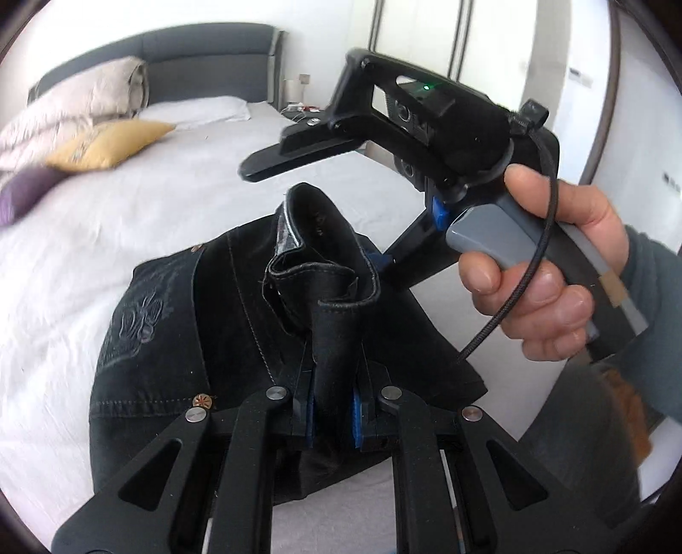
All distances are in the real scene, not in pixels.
Prompt: If I drew a straight line from the spot at (x=179, y=120) to the spot at (x=125, y=260), how long would it be? Answer in a sentence.
Response: My estimate is 48.1 inches.

Prompt: How far is the spot at (x=125, y=260) from me, looking through this camera? Tell me briefly.
Response: 12.1 inches from the camera.

Prompt: Need the closer of the spot at (x=365, y=189) and the spot at (x=511, y=265) to the camera. Tell me briefly.
Response: The spot at (x=511, y=265), by the look of it.

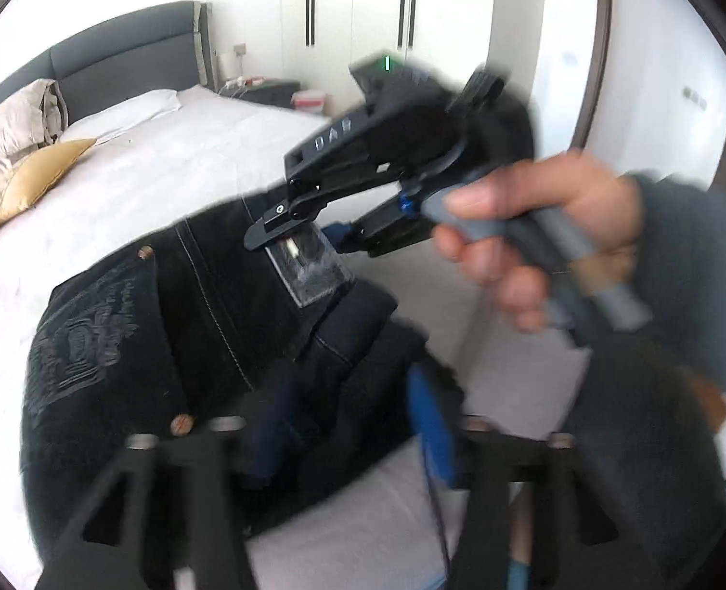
Prompt: If I drew a straight line from the spot at (x=451, y=135) to the spot at (x=200, y=85), how long would it be? Answer in a sentence.
Response: My estimate is 82.4 inches.

Prompt: How far is the spot at (x=551, y=102) from me, looking through this camera? Tell me briefly.
Response: 41.3 inches from the camera.

Prompt: Need the closer of the spot at (x=283, y=70) and the spot at (x=451, y=135) to the camera. Tell me briefly.
Response: The spot at (x=451, y=135), by the look of it.

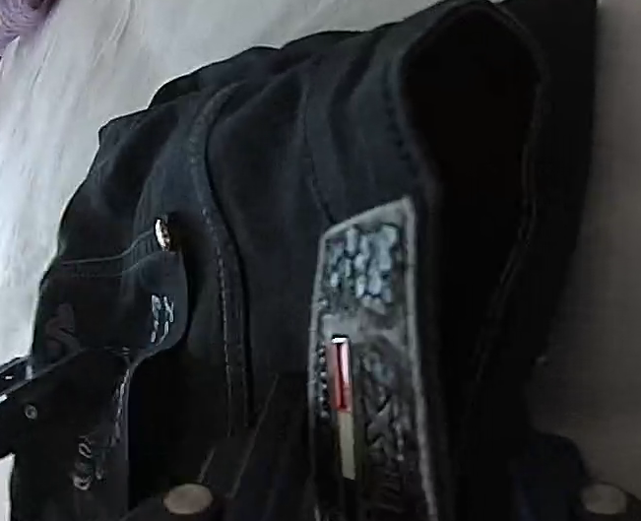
Prompt: If I drew a straight line from the spot at (x=387, y=347) to the spot at (x=622, y=137), how long would it be? Answer in a sentence.
Response: My estimate is 2.5 inches.

Prompt: How far is the spot at (x=58, y=152) from me, looking through this camera? Tell me briefly.
Response: 18.6 inches from the camera.

Prompt: Need the closer of the spot at (x=193, y=29) and the spot at (x=528, y=310) to the camera. Tell me briefly.
Response: The spot at (x=528, y=310), by the look of it.

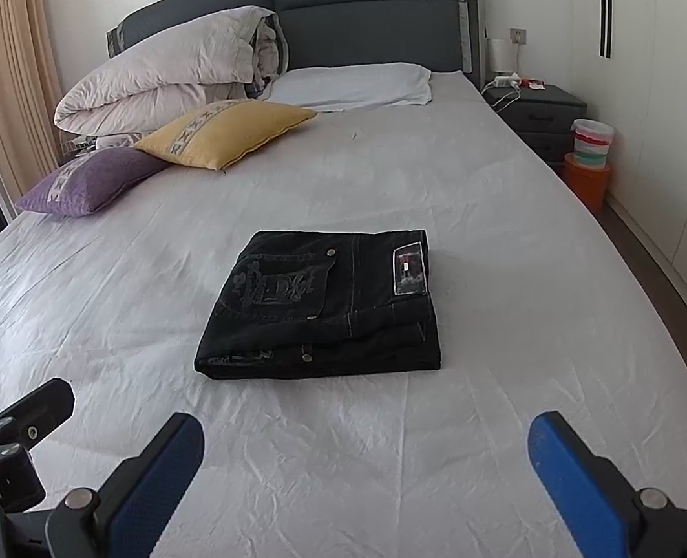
Prompt: If I drew a straight line from the spot at (x=46, y=361) to the spot at (x=354, y=542), how long would it be? Answer in a sentence.
Response: My estimate is 19.8 inches.

Prompt: How far is the spot at (x=391, y=250) from me, looking through this camera? Tell me briefly.
Response: 18.8 inches from the camera.

Prompt: Need the closer of the spot at (x=637, y=196) and the spot at (x=46, y=152) to the camera. Tell me briefly.
Response: The spot at (x=637, y=196), by the look of it.

